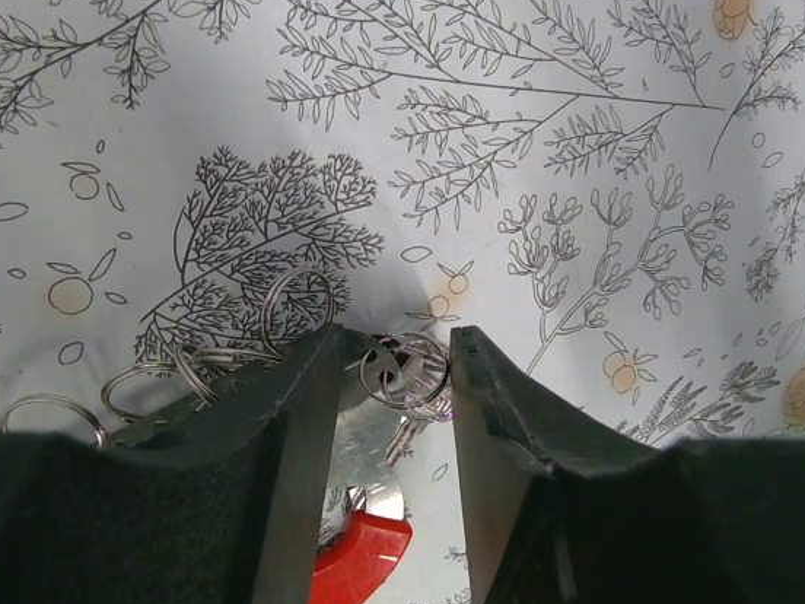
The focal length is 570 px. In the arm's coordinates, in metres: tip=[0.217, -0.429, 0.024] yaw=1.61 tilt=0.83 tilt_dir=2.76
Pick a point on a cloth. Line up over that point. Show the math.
Cloth: at (568, 133)
Going straight down, the gripper lands at: (374, 328)
Offset right in the picture ≈ 0.064 m
Offset up in the picture ≈ 0.057 m
Picture right, in the arm's axes = (cos(yaw), sin(yaw)) = (cos(1.61), sin(1.61)) = (-0.039, 0.999)
Picture up, in the arm's axes = (-sin(yaw), cos(yaw)) = (-0.999, -0.039)
Move = offset right × picture right + offset up × picture up = 0.064 × (-0.039, 0.999) + 0.057 × (-0.999, -0.039) = (-0.059, 0.062) m
Target = tip + move = (0.217, -0.429) + (-0.059, 0.062) = (0.158, -0.367) m
Length of the move = √((-0.059)² + 0.062²) = 0.086 m
Lined up to begin with (within 0.02 m)? 0.086 ≥ 0.02, so no
